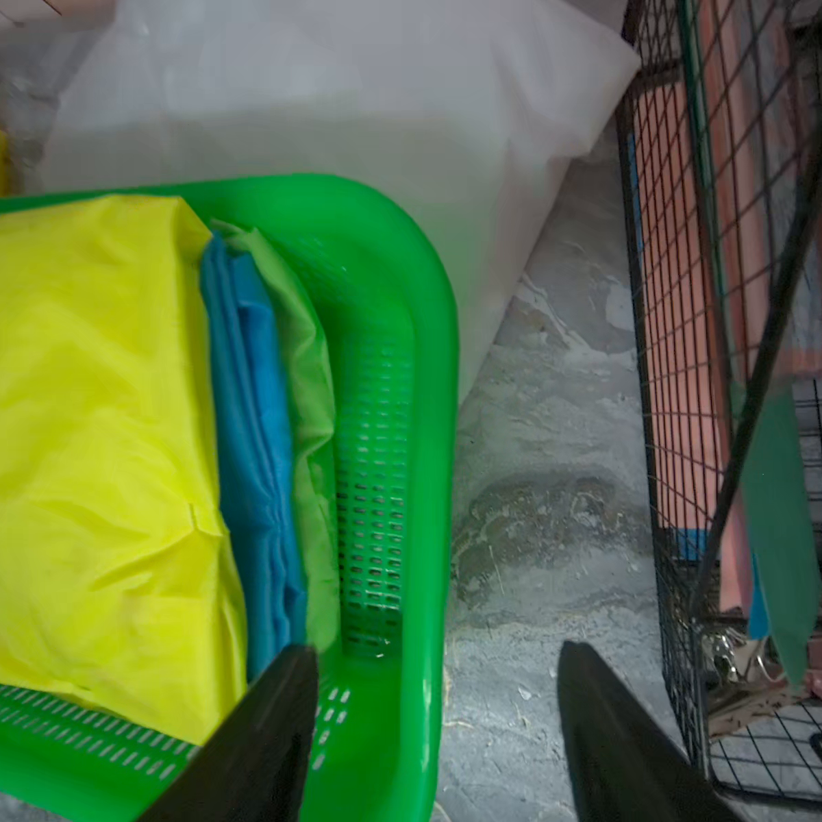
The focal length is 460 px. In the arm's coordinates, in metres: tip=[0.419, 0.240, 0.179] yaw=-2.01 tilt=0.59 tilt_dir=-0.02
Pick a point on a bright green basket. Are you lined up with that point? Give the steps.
Bright green basket: at (67, 757)
Spot straight below the gripper: (529, 526)
Offset right in the image: about -0.213 m
Offset up in the image: about -0.100 m
Image right, in the arm's axes = (cos(yaw), sin(yaw)) = (cos(-2.01), sin(-2.01)) = (-0.425, -0.905)
Image up, in the arm's axes = (-sin(yaw), cos(yaw)) = (0.905, -0.425)
Move = offset right * image right + offset up * image up = -0.213 * (-0.425, -0.905) + (-0.100) * (0.905, -0.425) = (0.000, 0.235) m
New position = tip + move = (0.419, 0.240) + (0.000, 0.235) = (0.419, 0.475) m
Distance to move = sqrt(0.000^2 + 0.235^2) = 0.235 m
Lined up (within 0.02 m)? 0.235 >= 0.02, so no
